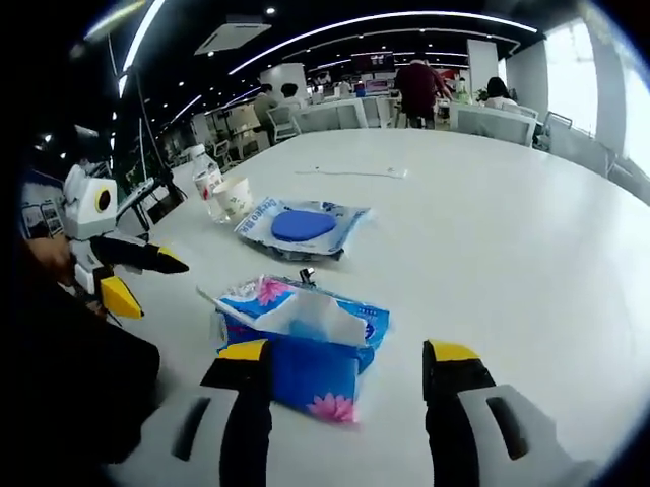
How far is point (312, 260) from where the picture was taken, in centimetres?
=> 28.2cm.
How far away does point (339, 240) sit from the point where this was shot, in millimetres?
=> 279mm.
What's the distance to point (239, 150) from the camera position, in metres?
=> 3.983m.
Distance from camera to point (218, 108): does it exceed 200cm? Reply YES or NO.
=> YES.
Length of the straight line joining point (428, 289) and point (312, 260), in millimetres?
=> 151mm.
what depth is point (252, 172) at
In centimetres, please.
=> 68.3cm.
